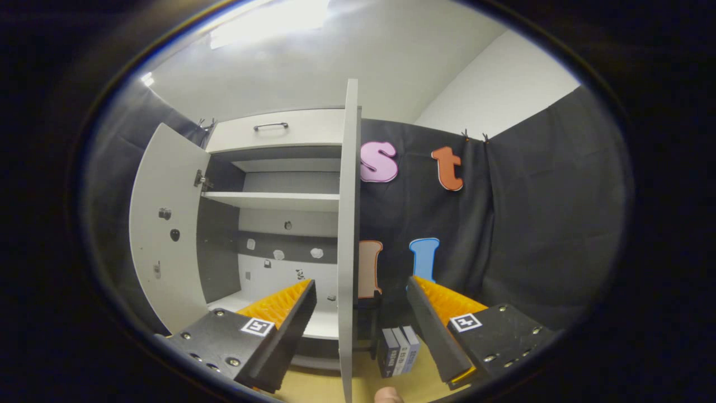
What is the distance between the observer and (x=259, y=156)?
478mm

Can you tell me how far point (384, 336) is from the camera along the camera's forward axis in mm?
475

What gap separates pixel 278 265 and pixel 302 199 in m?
0.422

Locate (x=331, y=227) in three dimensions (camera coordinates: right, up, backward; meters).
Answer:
(-0.111, -0.099, -0.705)

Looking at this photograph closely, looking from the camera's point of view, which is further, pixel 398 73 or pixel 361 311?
pixel 398 73

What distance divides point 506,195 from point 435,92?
1.537 meters

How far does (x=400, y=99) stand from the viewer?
5.249ft

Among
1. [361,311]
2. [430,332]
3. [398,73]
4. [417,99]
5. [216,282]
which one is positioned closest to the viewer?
[430,332]

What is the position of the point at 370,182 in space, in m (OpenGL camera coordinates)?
(0.047, 0.111, -0.740)

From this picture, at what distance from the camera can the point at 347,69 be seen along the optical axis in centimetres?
120.3

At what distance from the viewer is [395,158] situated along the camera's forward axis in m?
0.781

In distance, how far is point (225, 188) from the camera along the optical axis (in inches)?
20.89

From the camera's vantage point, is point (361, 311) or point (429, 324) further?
point (361, 311)

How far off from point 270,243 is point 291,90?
1725mm

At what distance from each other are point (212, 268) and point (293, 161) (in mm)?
525

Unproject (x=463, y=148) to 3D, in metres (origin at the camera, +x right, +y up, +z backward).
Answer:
(0.563, 0.350, -0.810)

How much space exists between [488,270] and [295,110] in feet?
3.494

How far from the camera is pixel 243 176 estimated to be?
0.651 m

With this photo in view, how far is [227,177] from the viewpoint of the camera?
0.536 metres

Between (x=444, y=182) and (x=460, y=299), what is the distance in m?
0.739

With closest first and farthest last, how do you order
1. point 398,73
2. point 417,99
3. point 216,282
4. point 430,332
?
1. point 430,332
2. point 216,282
3. point 398,73
4. point 417,99

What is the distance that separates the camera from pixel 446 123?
130.8 cm

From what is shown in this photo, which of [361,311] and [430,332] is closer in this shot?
[430,332]
